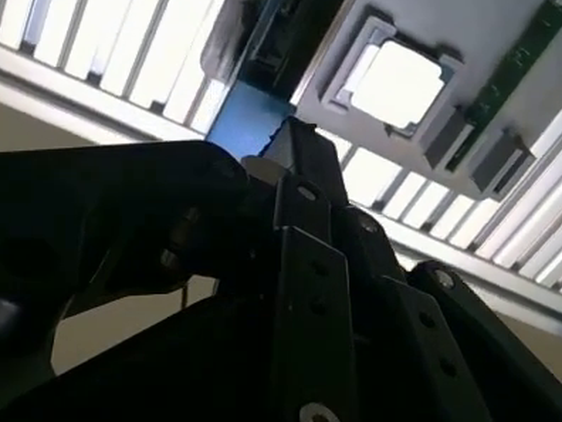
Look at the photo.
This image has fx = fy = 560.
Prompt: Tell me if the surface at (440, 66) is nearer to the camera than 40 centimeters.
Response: Yes

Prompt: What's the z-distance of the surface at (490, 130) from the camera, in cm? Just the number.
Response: 31.1

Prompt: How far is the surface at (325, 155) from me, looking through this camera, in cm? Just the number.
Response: 15.2

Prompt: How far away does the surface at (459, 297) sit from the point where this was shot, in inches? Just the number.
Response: 4.5

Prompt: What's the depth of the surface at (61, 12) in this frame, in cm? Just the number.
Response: 30.3

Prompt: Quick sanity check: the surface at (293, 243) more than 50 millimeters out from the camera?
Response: Yes

